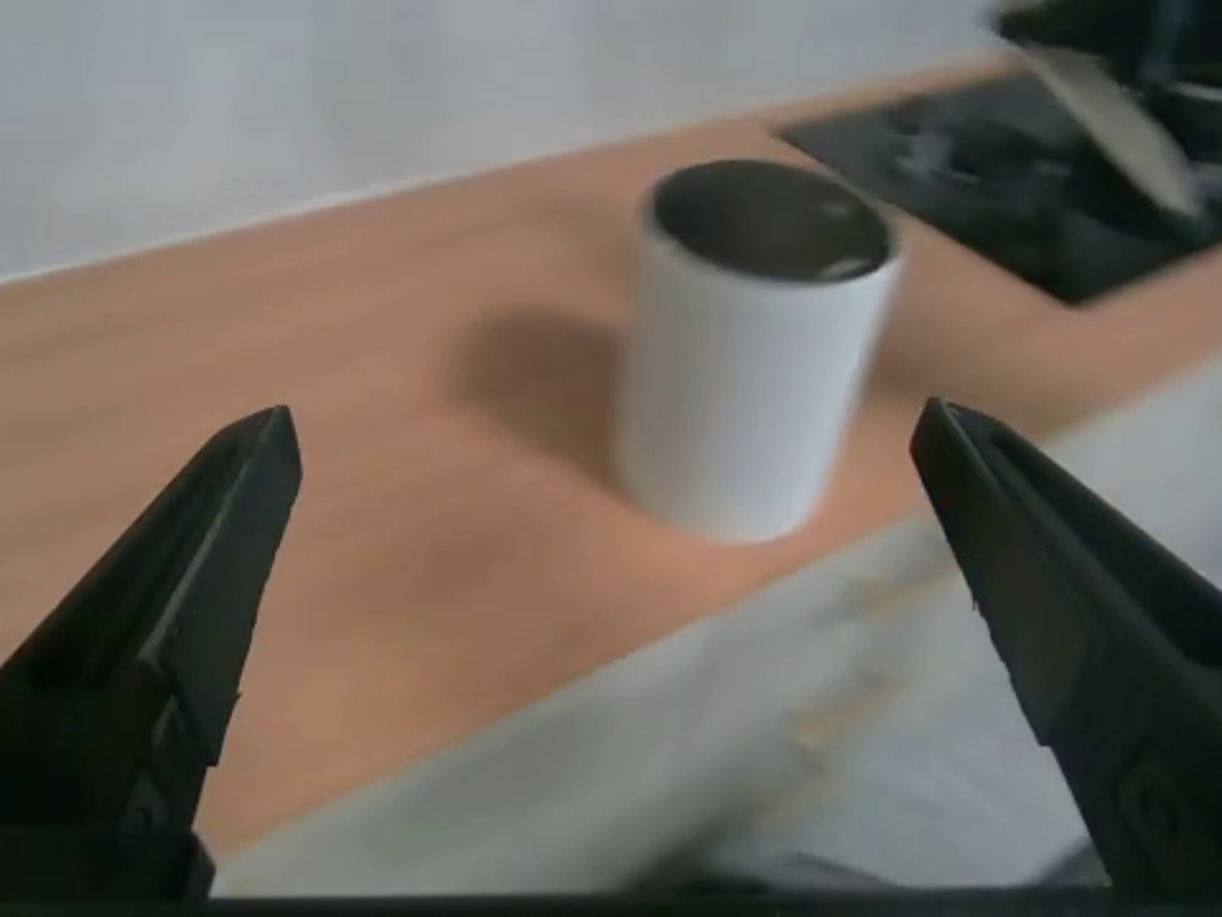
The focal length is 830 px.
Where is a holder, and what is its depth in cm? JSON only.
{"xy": [742, 383], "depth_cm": 47.9}
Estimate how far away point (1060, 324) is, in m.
0.76
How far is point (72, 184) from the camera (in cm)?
76.1
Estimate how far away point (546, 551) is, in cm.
55.6
